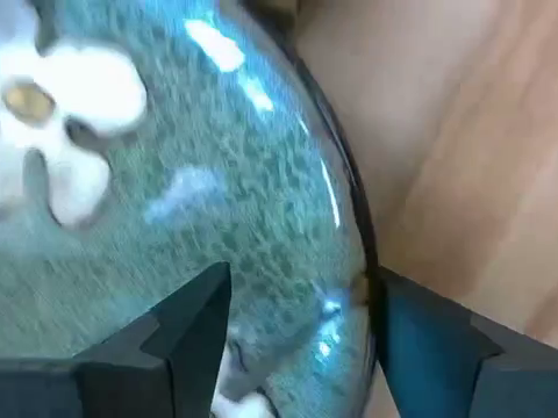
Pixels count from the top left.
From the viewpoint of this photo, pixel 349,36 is eleven centimetres away.
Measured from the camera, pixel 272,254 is eleven centimetres away.
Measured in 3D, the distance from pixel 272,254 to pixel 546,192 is eight centimetres.
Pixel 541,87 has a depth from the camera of ten centimetres.
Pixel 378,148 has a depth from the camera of twelve centimetres.
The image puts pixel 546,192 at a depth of eleven centimetres.
